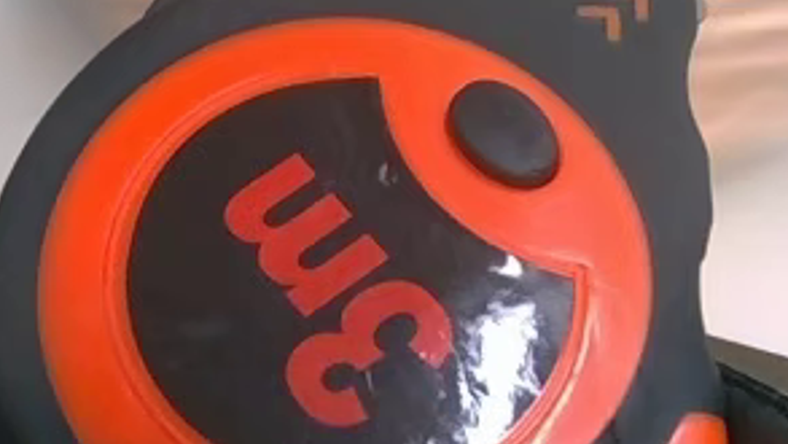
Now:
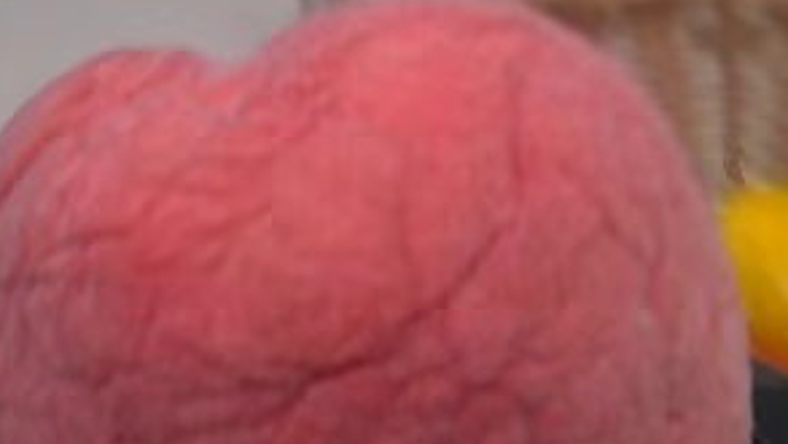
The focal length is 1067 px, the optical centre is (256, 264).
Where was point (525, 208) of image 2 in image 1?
out of view
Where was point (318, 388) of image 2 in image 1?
out of view
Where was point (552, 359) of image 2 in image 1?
out of view
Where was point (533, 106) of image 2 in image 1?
out of view
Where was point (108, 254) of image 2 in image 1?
out of view
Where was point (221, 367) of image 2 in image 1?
out of view
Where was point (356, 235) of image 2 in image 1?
out of view
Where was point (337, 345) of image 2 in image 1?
out of view
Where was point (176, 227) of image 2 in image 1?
out of view
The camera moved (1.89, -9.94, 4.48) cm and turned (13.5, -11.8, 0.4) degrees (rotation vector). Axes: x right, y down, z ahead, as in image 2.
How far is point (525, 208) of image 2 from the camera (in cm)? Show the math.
Same point in image 1: out of view, so can't triangulate
Estimated depth: about 5.8 cm
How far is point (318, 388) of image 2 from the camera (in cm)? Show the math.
Same point in image 1: out of view, so can't triangulate
Estimated depth: about 5.6 cm
